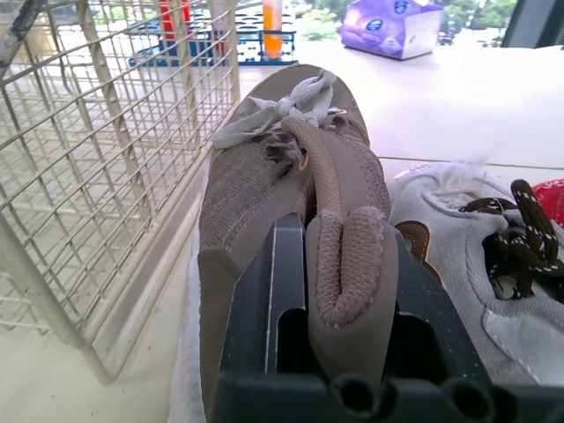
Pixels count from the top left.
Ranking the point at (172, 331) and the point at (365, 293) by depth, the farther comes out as the point at (172, 331).
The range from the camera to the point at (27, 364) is 6.4 inches.
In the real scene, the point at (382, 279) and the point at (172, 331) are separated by 5.8 inches, point to point.
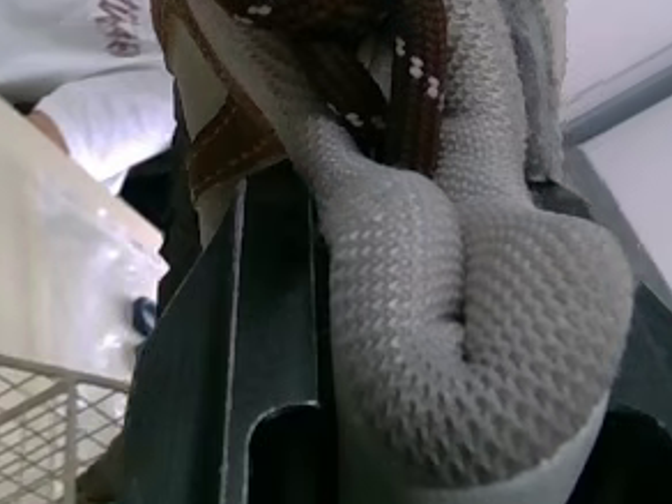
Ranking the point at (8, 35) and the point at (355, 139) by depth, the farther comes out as the point at (8, 35).
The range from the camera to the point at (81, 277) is 25.3 inches.
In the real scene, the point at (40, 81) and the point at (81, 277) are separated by 13.9 inches, point to point.
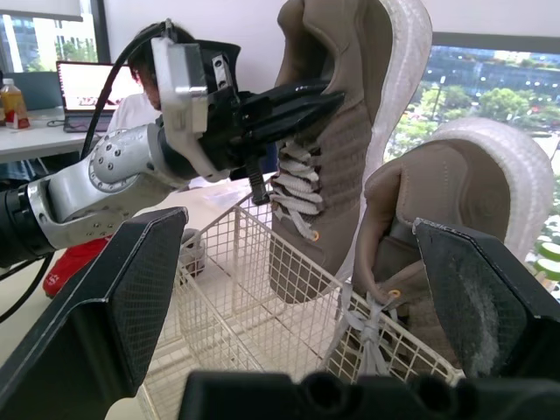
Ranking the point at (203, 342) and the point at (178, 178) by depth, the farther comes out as the point at (203, 342).
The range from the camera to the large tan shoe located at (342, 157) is 9.8 inches.
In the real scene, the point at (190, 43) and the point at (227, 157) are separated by 3.2 inches, point to point.
